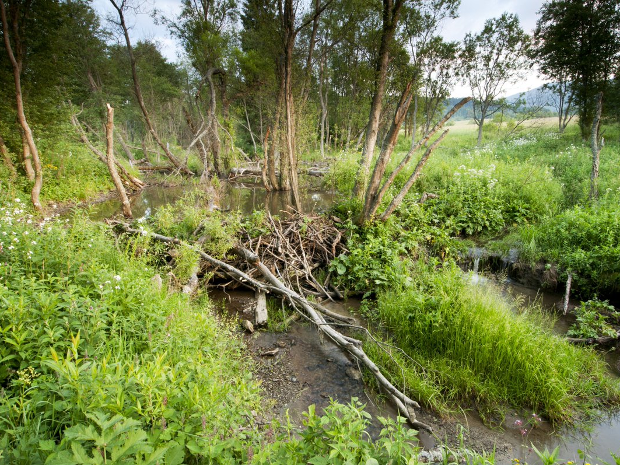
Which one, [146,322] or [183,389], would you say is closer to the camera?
[183,389]

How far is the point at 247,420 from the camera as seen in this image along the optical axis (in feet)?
10.5

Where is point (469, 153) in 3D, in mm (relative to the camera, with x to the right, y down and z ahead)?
(7668, -3776, 14129)

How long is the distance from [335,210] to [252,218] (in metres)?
2.43

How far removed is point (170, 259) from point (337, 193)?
5851mm

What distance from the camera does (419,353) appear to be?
432 cm

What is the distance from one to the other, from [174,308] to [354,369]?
257 centimetres

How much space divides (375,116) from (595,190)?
256 inches

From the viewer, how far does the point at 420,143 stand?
646 cm

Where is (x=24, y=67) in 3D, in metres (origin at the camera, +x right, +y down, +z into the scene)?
(-9.05, -5.25, 10.12)

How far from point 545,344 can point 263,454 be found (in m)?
4.12

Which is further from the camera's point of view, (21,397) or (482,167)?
(482,167)

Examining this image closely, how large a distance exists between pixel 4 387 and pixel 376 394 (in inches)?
141

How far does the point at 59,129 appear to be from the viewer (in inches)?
456

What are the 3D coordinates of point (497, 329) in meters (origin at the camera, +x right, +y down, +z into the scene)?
(2.53, 1.30, 3.95)

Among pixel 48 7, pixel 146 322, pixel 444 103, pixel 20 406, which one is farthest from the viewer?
pixel 444 103

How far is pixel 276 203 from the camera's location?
1406 cm

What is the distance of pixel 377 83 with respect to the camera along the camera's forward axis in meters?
9.44

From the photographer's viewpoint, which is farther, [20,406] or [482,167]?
[482,167]

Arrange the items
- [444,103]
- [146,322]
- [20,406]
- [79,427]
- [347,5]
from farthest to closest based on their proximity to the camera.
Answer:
[444,103] > [347,5] > [146,322] > [20,406] > [79,427]

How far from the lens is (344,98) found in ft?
107

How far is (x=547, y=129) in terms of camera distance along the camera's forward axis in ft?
87.1

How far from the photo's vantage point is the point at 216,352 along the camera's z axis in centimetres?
362
